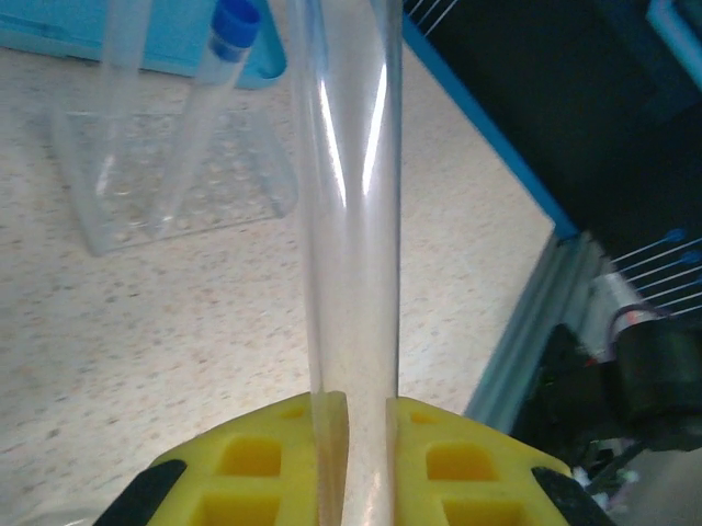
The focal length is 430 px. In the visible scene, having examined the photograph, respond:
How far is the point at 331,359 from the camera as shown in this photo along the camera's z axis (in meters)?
0.067

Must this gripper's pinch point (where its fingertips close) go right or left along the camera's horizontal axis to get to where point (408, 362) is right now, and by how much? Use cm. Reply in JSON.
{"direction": "right", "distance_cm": 4.4}

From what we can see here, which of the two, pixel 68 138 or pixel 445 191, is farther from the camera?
pixel 445 191

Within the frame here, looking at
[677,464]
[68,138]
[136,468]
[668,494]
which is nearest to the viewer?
[136,468]

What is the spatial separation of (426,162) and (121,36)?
1.123ft

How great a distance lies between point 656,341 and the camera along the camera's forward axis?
0.312 m

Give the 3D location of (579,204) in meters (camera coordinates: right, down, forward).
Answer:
(0.326, -0.083, 0.604)

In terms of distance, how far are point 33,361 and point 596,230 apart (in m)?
0.653

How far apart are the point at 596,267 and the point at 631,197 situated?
0.102m

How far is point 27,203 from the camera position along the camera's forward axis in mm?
233

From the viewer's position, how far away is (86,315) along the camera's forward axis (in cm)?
22.6

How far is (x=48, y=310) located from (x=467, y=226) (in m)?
0.374

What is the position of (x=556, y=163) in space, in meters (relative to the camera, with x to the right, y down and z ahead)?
(0.288, -0.138, 0.595)

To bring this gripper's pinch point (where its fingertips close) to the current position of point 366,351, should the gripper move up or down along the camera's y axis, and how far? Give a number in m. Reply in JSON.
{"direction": "up", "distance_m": 0.020}

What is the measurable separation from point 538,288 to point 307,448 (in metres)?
0.472

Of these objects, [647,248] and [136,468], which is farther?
[647,248]

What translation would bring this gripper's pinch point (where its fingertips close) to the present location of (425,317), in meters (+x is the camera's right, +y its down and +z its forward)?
(0.062, 0.012, 0.271)

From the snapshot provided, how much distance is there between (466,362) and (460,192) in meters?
0.198

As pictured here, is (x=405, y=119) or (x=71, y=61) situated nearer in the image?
(x=71, y=61)

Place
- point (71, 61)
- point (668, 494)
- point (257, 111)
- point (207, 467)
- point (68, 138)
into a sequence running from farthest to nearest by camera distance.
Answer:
point (668, 494)
point (257, 111)
point (71, 61)
point (68, 138)
point (207, 467)

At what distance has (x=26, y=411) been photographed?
0.196 metres

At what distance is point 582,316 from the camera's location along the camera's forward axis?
51.2 cm

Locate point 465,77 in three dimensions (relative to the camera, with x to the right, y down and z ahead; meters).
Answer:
(0.164, -0.265, 0.607)

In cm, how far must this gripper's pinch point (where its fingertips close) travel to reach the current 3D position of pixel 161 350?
18.2

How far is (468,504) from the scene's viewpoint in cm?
5.7

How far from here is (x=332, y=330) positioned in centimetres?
6.6

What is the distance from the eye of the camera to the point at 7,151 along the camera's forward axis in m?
0.237
